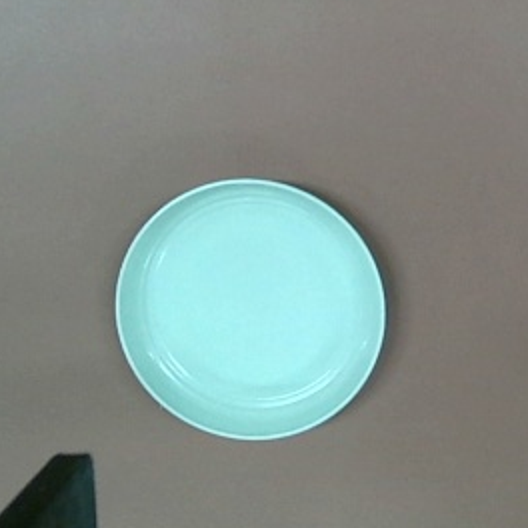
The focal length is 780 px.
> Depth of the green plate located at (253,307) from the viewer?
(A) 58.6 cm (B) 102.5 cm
(A) 58.6 cm
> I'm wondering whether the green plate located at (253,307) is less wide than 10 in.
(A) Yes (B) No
(A) Yes
